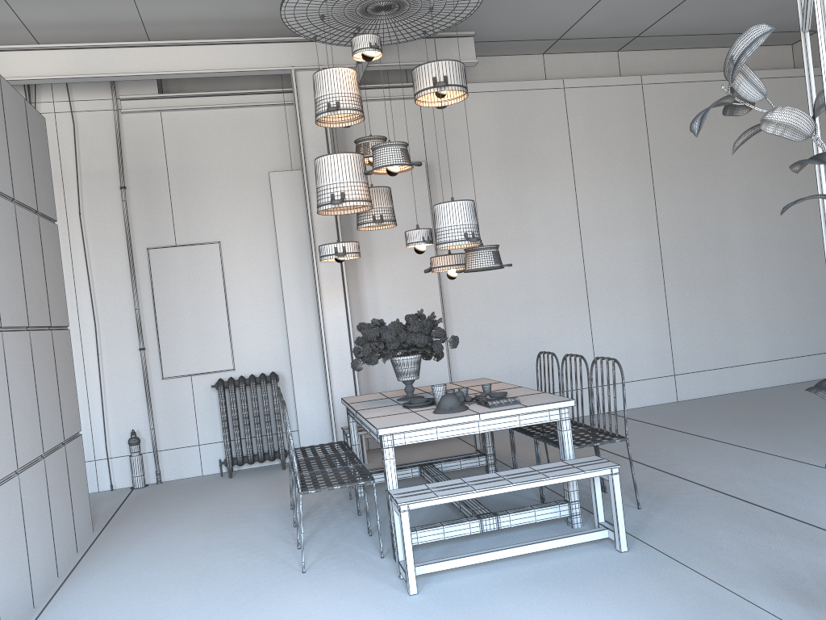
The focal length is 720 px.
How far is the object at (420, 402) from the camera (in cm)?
486.6
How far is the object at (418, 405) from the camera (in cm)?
486.6
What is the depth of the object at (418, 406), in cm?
486.1
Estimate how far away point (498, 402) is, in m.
4.515
